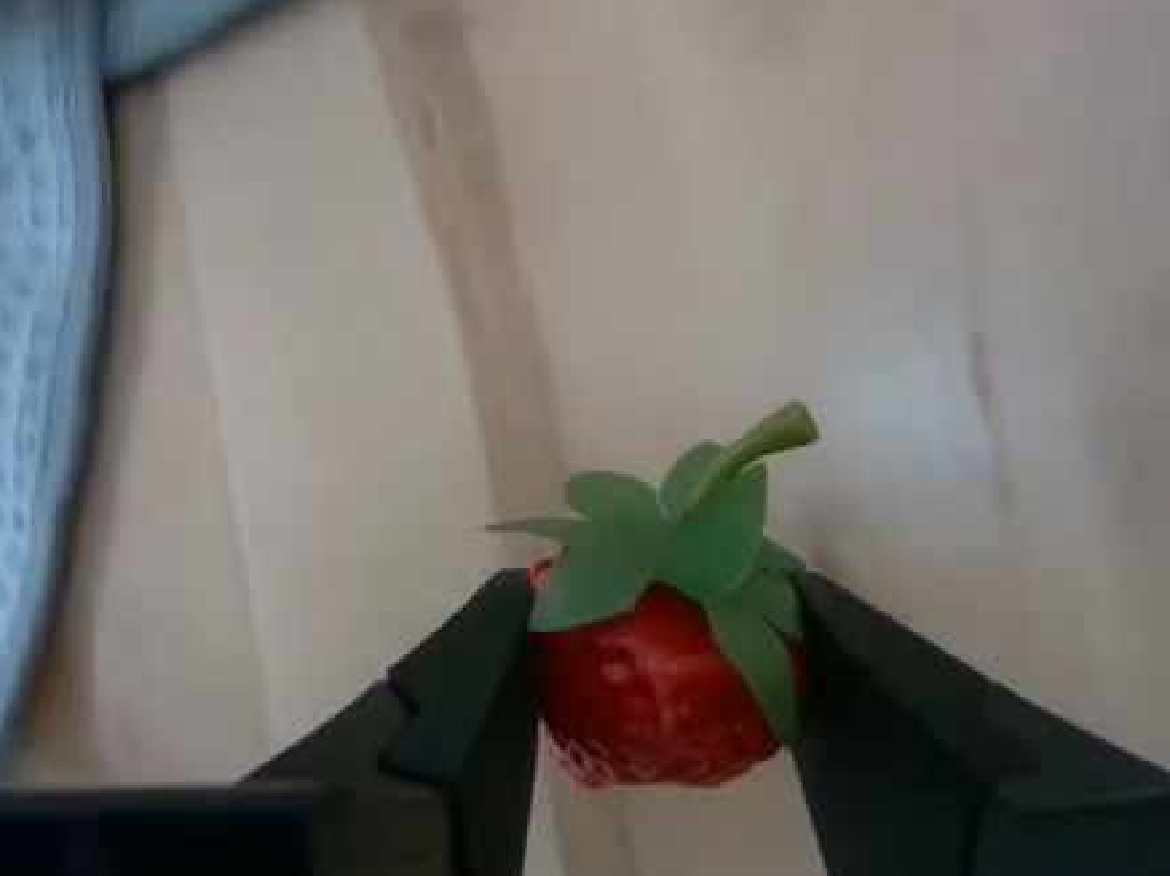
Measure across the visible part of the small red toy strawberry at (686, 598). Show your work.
True size ≈ 3.2 cm
Edge pixels: (657, 495), (737, 775)
Apparent size = √((737 - 657)² + (775 - 495)²) = 291 px
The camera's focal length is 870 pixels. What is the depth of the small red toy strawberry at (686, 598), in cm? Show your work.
Distance from the camera = focal length · true size / apparent size = 870 · 3.2 / 291 = 9.6 cm
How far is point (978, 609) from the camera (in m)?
0.14
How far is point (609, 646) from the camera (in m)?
0.09
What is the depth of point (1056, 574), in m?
0.14
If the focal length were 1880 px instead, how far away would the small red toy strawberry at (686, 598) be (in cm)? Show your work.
Distance from the camera = focal length · true size / apparent size = 1880 · 3.2 / 291 = 20.7 cm
